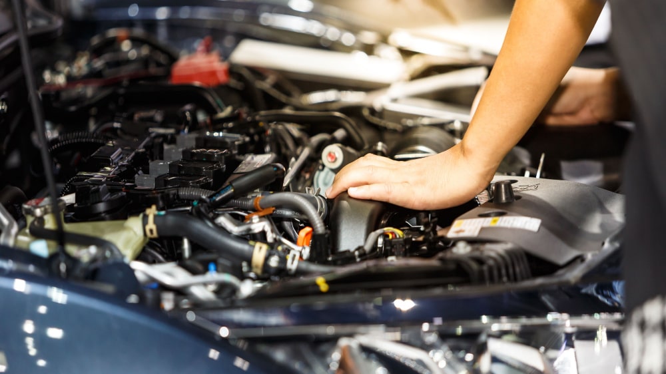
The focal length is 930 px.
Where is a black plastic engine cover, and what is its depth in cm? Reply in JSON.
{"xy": [556, 215], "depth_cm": 96.1}
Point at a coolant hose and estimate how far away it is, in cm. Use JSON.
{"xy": [202, 234], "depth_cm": 94.4}
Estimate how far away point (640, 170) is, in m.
0.761
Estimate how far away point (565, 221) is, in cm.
95.4
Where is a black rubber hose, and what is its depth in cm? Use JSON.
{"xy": [316, 118], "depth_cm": 130.8}
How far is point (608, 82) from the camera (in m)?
1.335
